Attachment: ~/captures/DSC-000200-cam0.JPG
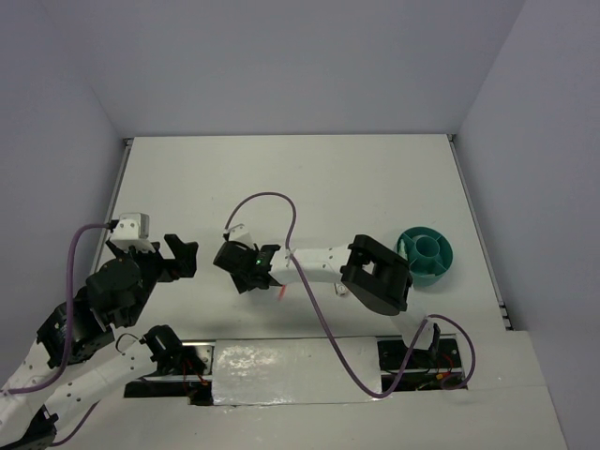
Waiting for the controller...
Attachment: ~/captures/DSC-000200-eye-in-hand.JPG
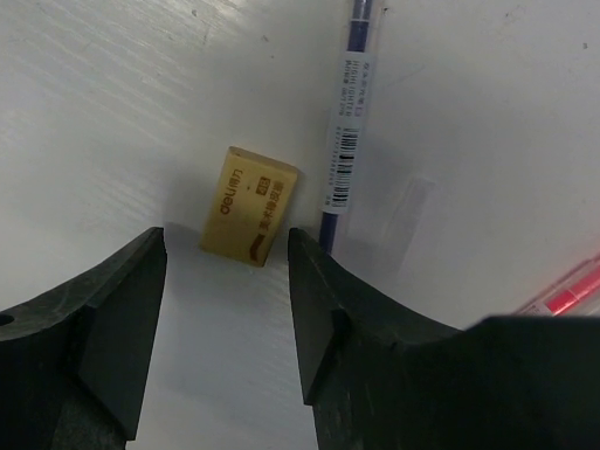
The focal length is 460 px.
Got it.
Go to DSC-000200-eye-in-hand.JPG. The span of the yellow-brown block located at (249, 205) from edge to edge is 0.023 metres.
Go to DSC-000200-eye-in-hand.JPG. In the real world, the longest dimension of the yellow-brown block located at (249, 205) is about 0.034 metres.
